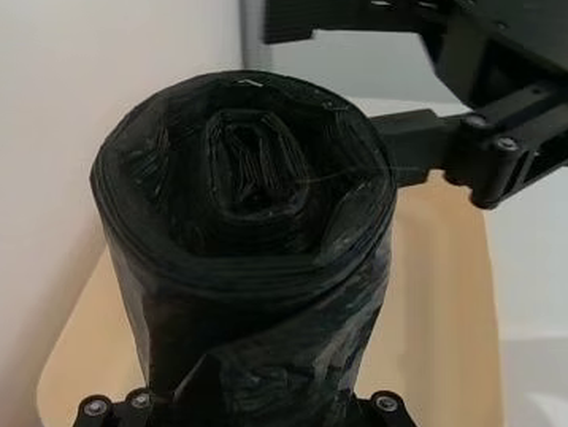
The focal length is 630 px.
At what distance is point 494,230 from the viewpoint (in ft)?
1.96

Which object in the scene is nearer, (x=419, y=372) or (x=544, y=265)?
(x=419, y=372)

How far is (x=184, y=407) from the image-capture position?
4.11 inches

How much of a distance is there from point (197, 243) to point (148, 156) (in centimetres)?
1.7

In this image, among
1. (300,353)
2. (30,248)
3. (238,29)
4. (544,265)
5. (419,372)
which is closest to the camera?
(300,353)

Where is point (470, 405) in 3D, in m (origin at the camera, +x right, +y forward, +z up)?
(0.115, 0.389, -0.119)

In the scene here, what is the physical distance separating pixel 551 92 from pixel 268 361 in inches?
4.42

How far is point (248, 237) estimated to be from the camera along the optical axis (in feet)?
0.33

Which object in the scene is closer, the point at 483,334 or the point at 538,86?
the point at 538,86

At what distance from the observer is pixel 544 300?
1.718 ft

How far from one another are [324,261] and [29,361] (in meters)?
0.34

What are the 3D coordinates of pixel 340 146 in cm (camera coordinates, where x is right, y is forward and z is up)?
(0.9, 10.6, 1.1)

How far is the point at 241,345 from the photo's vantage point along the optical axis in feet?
0.29

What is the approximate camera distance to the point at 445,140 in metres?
0.16

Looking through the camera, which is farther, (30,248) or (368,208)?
(30,248)

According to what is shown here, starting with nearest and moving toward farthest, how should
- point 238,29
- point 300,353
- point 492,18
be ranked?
point 300,353 < point 492,18 < point 238,29

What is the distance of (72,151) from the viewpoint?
0.42 m

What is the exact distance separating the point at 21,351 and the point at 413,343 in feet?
0.94

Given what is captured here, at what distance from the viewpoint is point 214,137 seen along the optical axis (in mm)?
108

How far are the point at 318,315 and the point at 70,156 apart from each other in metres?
0.37

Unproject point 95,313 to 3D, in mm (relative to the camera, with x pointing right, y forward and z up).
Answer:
(-123, 396, -65)

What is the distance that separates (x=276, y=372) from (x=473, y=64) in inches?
4.99

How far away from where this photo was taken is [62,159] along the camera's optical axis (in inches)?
16.22
